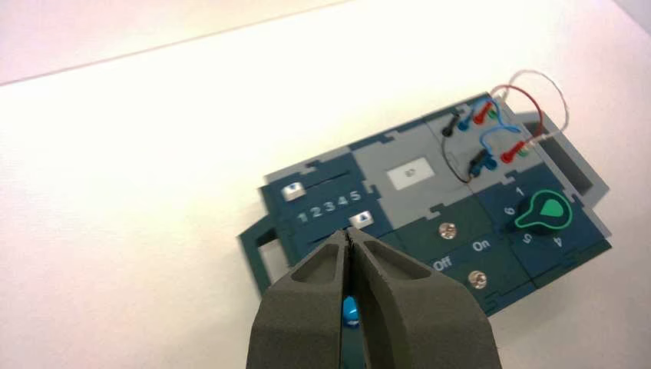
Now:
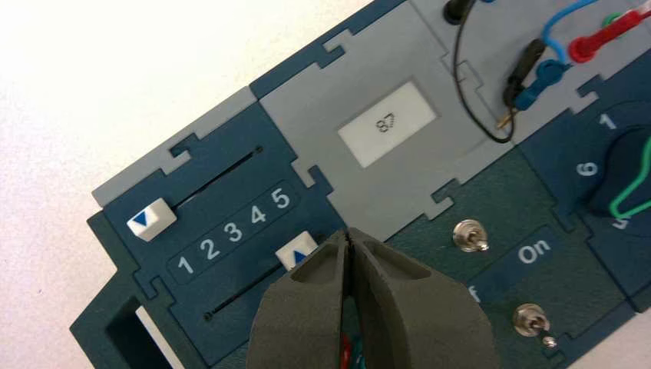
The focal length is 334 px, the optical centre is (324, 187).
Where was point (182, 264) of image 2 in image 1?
[300, 216]
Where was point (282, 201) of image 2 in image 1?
[355, 196]
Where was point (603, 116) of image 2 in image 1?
[517, 188]
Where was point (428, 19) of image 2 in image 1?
[434, 132]
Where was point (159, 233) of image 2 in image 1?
[294, 198]
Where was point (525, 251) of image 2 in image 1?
[476, 244]
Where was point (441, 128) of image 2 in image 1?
[437, 179]
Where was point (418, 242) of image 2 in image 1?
[421, 229]
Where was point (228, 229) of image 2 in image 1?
[326, 204]
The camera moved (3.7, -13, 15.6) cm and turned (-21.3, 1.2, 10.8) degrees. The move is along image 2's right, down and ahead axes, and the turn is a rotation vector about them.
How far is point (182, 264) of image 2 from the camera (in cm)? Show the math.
In image 1: (300, 216)
Lens distortion: small
With the camera's turn undone = (300, 216) rotated by (21.3, -1.2, -10.8) degrees = (286, 95)
Disparity in y = 95 − 264 = -169 px
Pixels from centre = 95 − 187 = -92 px
Depth = (focal length × move down − pixels from centre × move ahead) ÷ disparity = (334 × (-13) − (-92) × 15.6) ÷ (-169) = (-4342 − (-1435.2)) ÷ (-169) = -2906.8 ÷ (-169) = 17.2 cm
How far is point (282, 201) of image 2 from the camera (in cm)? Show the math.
In image 1: (355, 196)
Lens distortion: small
With the camera's turn undone = (355, 196) rotated by (21.3, -1.2, -10.8) degrees = (339, 62)
Disparity in y = 62 − 201 = -139 px
Pixels from centre = 62 − 187 = -125 px
Depth = (focal length × move down − pixels from centre × move ahead) ÷ disparity = (334 × (-13) − (-125) × 15.6) ÷ (-139) = (-4342 − (-1950)) ÷ (-139) = -2392 ÷ (-139) = 17.2 cm
